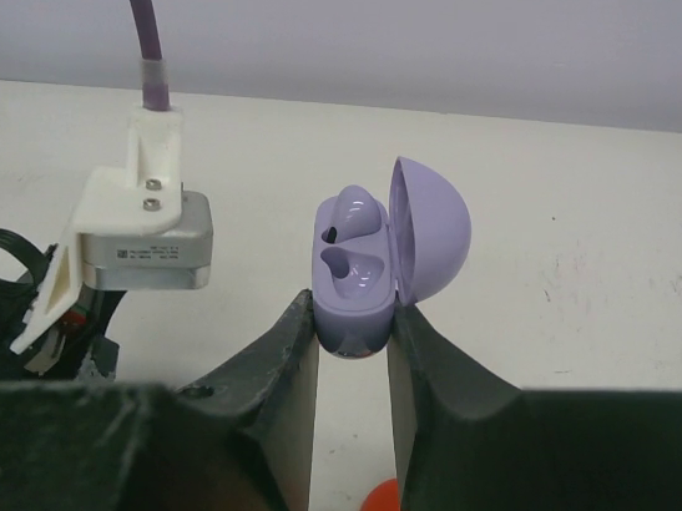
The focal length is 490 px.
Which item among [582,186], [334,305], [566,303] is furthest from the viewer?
[582,186]

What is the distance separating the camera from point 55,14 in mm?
667

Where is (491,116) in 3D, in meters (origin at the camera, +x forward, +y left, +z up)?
(0.604, -0.192, 0.177)

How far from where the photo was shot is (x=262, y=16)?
595 millimetres

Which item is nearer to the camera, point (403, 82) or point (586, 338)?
point (586, 338)

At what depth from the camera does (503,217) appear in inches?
17.29

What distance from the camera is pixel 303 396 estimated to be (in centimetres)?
10.1

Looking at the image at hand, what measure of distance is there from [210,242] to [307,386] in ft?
0.284

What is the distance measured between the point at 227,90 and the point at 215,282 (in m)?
0.379

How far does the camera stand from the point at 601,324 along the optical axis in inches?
13.56

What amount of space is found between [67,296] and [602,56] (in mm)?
576

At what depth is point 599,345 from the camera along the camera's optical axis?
0.331 meters

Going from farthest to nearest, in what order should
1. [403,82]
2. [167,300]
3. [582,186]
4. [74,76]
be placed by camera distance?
[74,76] > [403,82] > [582,186] > [167,300]

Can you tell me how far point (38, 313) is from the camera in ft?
0.546

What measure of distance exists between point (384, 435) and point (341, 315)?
20.7 centimetres

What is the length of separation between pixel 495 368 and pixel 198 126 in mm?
456

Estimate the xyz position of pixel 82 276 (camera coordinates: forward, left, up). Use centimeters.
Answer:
(16.8, 8.8, -0.7)

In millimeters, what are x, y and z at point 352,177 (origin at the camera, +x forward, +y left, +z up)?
(498, -12, 80)

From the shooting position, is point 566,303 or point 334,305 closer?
point 334,305

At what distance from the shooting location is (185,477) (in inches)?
1.67

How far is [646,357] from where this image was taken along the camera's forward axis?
322 mm

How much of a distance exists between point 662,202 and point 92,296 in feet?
1.560

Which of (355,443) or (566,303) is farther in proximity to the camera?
(566,303)
